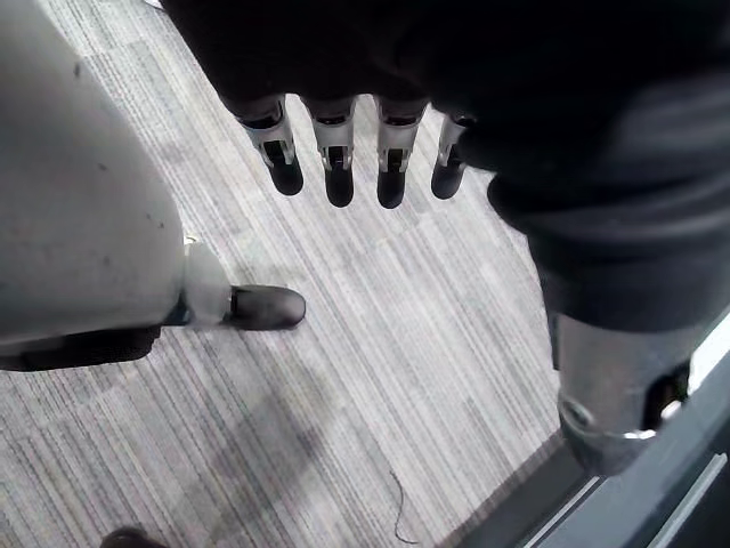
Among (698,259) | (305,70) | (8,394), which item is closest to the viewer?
(698,259)

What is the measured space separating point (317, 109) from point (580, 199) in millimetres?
88

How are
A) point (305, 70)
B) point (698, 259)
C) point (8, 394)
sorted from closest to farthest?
point (698, 259)
point (305, 70)
point (8, 394)

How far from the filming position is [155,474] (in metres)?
0.465

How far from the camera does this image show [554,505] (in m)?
0.502

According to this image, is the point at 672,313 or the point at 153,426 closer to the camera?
the point at 672,313

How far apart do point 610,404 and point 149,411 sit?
0.557 metres

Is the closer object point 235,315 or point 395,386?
point 235,315

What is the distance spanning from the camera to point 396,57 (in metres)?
0.066

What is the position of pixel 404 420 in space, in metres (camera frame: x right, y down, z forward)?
(0.049, 0.227, 0.576)

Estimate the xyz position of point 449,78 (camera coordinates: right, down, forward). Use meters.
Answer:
(0.013, -0.036, 0.061)

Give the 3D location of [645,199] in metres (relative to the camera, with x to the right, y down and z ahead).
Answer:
(0.044, -0.014, 0.056)

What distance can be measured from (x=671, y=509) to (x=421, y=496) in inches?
15.41

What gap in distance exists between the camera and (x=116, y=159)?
0.121 meters

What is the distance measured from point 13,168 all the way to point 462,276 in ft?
2.071

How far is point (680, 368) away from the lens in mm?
80

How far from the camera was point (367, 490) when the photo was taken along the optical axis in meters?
0.538

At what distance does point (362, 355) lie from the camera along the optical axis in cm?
57.8

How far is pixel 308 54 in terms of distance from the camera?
0.250ft

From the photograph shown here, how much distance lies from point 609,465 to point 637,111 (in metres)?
0.106

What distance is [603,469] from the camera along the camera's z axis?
0.364 ft

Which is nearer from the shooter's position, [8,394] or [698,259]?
[698,259]

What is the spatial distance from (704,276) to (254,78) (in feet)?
0.345
